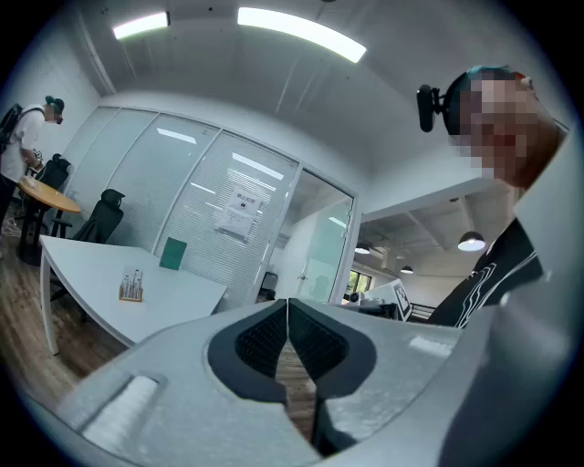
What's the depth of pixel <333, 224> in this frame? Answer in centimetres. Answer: That's 186.2 centimetres.
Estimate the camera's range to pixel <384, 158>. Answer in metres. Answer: Pixel <384, 158> sits about 1.908 metres away.
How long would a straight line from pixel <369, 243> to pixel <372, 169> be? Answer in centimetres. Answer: Around 278.9 centimetres.
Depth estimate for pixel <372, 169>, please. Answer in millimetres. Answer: The depth is 2087 millimetres.
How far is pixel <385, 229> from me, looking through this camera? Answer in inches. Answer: Roughly 152.1 inches.
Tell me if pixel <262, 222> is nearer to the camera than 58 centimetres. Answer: no
